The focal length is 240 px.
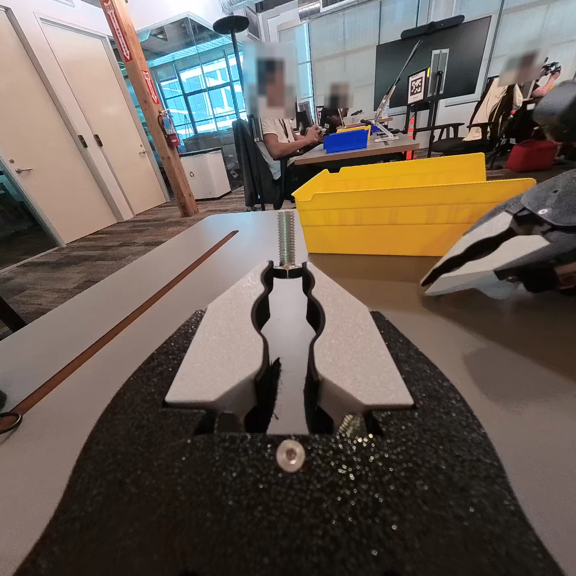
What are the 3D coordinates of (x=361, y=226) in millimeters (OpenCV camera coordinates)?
(108, -91, 356)

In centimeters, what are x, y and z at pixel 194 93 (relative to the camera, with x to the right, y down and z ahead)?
(-188.1, -389.6, 484.7)

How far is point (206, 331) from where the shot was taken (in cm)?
8.5

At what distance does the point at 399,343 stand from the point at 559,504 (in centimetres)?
14.6

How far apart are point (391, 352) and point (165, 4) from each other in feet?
17.818

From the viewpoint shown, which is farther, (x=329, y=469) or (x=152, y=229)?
(x=152, y=229)

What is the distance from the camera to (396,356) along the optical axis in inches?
3.01

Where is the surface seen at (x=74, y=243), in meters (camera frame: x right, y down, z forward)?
(-2.847, -0.591, 3.228)

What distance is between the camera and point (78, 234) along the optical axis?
334.2 cm

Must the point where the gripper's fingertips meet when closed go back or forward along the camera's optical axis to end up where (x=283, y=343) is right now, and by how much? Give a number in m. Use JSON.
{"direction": "forward", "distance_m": 0.098}

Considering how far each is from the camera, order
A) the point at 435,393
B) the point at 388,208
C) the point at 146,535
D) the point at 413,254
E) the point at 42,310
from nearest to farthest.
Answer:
the point at 146,535 → the point at 435,393 → the point at 388,208 → the point at 413,254 → the point at 42,310

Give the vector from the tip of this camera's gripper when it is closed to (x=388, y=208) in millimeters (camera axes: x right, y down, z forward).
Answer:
(135, -93, 174)

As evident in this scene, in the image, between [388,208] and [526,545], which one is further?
[388,208]

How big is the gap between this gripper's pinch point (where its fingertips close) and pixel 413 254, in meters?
0.278

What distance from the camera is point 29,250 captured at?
2.918m

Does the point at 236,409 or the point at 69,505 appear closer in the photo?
the point at 69,505

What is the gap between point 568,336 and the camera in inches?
8.15

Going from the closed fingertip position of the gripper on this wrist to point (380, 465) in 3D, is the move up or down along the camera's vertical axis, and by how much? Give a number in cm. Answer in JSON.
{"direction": "down", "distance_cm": 5.1}

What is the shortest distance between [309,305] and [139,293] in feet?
1.230

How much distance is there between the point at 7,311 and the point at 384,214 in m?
1.960

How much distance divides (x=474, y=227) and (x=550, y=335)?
120 millimetres

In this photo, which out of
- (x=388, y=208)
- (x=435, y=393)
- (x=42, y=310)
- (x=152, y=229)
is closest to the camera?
(x=435, y=393)

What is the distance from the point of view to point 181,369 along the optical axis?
0.071 meters

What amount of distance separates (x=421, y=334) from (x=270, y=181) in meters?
2.049

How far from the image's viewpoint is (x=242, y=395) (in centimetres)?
6.7

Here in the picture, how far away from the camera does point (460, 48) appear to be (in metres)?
3.998

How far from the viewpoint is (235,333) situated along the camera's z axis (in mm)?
85
